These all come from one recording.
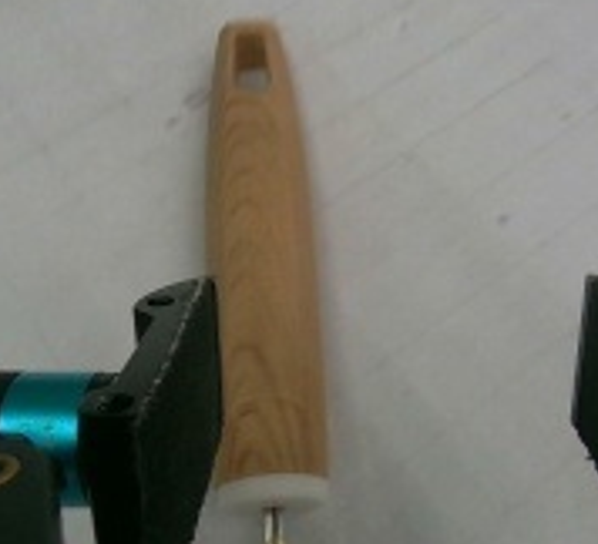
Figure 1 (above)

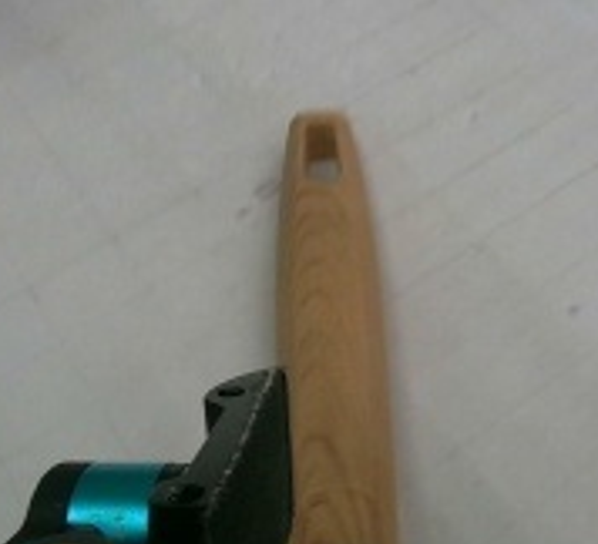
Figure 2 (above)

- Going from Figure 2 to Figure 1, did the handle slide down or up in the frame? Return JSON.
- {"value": "up"}
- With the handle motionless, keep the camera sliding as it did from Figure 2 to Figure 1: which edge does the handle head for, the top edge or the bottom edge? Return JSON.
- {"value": "the top edge"}
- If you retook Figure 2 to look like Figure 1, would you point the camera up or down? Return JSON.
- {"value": "down"}
